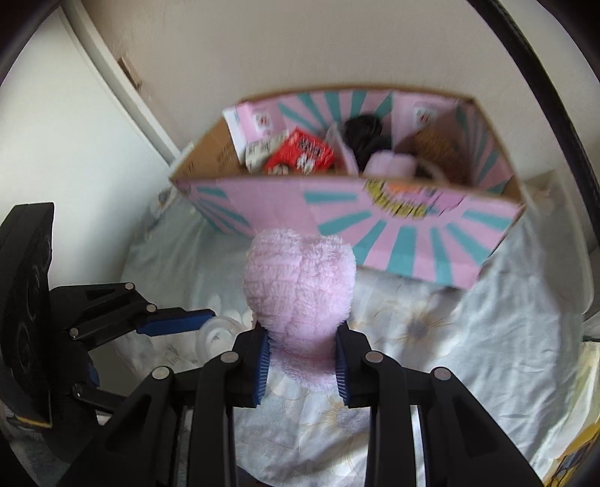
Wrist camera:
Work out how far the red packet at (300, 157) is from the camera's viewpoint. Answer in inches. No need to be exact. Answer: Roughly 8 in.
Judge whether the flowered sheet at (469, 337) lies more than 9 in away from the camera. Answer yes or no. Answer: no
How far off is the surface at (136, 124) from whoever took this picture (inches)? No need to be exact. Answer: 12 in or so.
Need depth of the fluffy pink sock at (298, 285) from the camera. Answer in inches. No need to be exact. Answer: 4 in, roughly.
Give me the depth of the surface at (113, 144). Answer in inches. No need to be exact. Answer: It's 11 in away.
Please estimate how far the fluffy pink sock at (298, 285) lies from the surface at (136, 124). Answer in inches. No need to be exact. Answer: Best guess: 18 in.
